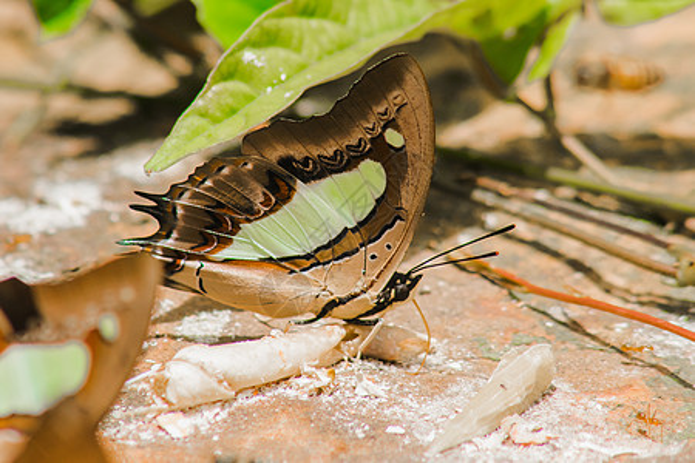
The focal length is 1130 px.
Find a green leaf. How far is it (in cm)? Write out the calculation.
Pixel: (553, 45)
Edges: (532, 79), (573, 11)
Apparent size = √((573 − 532)² + (79 − 11)²) = 79 px
Actual size ≈ 1.5 cm
Depth = focal length × actual size ÷ apparent size = 1130 × 1.5 ÷ 79 = 21.5 cm
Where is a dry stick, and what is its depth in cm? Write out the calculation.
Pixel: (587, 238)
Edges: (478, 182), (675, 275)
Apparent size = √((675 − 478)² + (275 − 182)²) = 218 px
Actual size ≈ 3.7 cm
Depth = focal length × actual size ÷ apparent size = 1130 × 3.7 ÷ 218 = 19.2 cm
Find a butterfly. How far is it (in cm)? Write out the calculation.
Pixel: (309, 206)
Edges: (176, 286), (433, 131)
Apparent size = √((433 − 176)² + (286 − 131)²) = 300 px
Actual size ≈ 4.3 cm
Depth = focal length × actual size ÷ apparent size = 1130 × 4.3 ÷ 300 = 16.2 cm
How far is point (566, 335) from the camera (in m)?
0.17
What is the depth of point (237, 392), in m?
0.16
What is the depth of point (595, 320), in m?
0.18
